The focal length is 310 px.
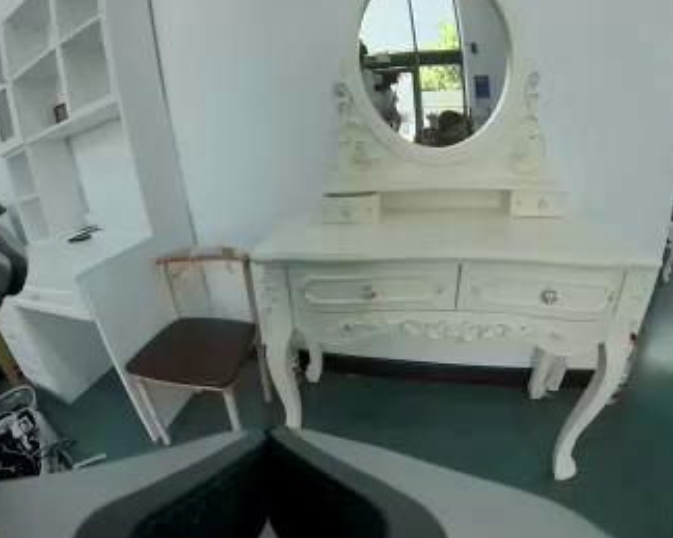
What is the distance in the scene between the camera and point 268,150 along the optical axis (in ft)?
3.717

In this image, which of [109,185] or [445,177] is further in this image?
[109,185]

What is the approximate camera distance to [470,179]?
3.250 ft

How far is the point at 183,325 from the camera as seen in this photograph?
1.104m

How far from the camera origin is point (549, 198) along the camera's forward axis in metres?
0.838

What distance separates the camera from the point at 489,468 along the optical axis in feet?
2.956

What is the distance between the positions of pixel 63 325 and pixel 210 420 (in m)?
0.864

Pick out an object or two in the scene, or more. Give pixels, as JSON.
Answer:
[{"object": "oval mirror", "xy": [435, 59]}]

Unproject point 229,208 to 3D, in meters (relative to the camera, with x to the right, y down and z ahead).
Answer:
(-0.442, -0.258, 1.250)

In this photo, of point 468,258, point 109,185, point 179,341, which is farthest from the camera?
point 109,185

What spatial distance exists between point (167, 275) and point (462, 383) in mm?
1275

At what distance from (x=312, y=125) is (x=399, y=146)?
316 mm

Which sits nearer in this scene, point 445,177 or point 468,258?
point 468,258

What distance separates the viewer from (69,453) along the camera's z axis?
885 mm

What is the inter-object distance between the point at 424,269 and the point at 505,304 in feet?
0.687

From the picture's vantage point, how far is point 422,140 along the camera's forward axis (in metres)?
1.043

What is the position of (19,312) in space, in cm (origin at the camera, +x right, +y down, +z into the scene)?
(-132.4, 17.5, 90.8)

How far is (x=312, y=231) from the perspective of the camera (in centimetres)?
90.0
